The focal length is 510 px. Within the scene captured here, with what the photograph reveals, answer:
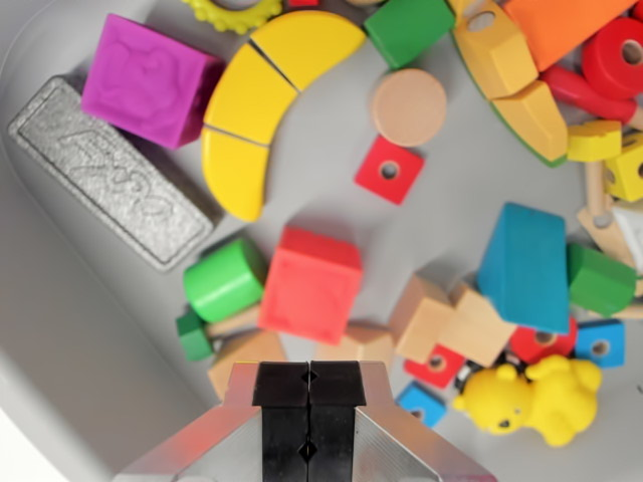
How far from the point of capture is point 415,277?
1.176ft

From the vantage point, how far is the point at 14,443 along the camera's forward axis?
0.40 metres

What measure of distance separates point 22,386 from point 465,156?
0.955 ft

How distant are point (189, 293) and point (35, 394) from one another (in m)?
0.10

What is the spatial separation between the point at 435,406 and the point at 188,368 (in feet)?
0.61

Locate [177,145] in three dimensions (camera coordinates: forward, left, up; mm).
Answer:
(287, 86, 55)

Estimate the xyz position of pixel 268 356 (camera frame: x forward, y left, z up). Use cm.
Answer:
(36.8, 4.4, -8.2)

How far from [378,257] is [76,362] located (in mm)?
201

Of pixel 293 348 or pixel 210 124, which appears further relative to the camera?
pixel 293 348

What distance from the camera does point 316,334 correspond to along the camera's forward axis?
321 millimetres

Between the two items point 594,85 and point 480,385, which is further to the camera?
point 480,385

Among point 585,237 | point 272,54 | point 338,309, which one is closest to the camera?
point 272,54

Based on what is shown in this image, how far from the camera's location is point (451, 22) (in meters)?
0.28

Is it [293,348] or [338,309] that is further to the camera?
[293,348]

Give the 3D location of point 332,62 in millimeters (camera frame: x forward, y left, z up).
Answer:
(298, -1, 106)

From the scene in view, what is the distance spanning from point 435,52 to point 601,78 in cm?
9.8

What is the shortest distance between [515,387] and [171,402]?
23.9cm

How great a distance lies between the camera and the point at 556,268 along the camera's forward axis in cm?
33.1

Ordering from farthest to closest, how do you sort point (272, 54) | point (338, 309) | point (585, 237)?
point (585, 237) > point (338, 309) > point (272, 54)

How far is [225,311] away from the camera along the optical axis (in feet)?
1.09

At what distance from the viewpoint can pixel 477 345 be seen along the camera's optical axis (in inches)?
14.14

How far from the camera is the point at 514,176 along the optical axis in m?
0.34

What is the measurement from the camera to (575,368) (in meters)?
0.36
